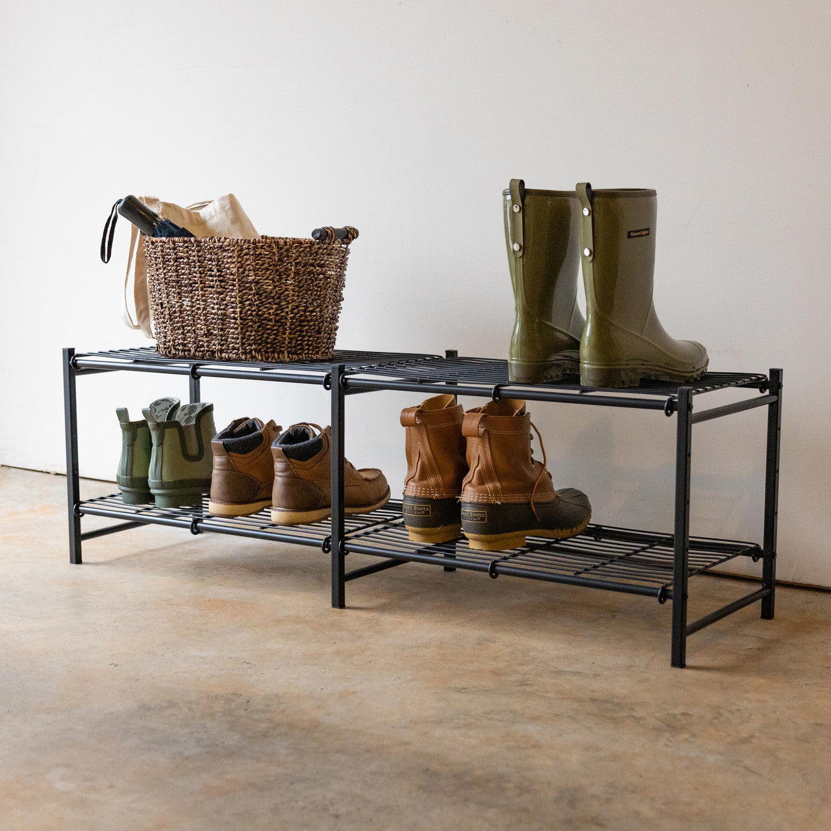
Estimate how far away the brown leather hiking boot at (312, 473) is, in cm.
236.7
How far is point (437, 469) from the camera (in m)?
2.232
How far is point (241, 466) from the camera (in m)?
2.428
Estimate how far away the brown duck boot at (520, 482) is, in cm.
214.6
